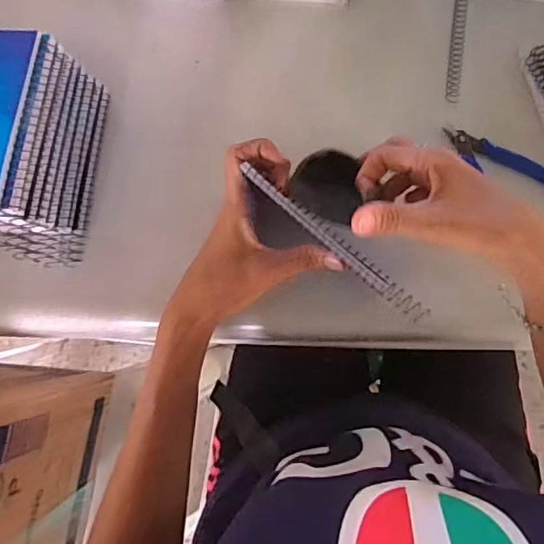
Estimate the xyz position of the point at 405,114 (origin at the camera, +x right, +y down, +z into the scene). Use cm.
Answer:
(12.1, -14.4, 42.8)

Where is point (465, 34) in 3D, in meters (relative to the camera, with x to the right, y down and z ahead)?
(0.180, -0.222, 0.419)

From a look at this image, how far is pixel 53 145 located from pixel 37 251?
0.256 feet

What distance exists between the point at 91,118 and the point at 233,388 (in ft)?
1.08

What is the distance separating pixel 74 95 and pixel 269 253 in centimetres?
20.4

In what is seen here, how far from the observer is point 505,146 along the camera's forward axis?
408 millimetres

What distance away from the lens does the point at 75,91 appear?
0.41 metres

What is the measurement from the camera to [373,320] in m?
0.42

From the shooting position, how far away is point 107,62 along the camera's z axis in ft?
1.49

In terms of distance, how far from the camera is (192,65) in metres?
0.45

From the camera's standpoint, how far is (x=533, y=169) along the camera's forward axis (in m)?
0.40

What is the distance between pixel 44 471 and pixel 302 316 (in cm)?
29.0

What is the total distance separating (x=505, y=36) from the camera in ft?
1.36

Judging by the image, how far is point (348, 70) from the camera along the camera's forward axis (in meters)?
0.45

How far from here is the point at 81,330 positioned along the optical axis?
446 mm

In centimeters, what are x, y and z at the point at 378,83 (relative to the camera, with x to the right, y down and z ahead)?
(9.9, -17.7, 43.8)

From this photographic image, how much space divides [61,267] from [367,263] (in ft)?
0.81

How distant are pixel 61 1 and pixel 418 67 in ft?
1.10
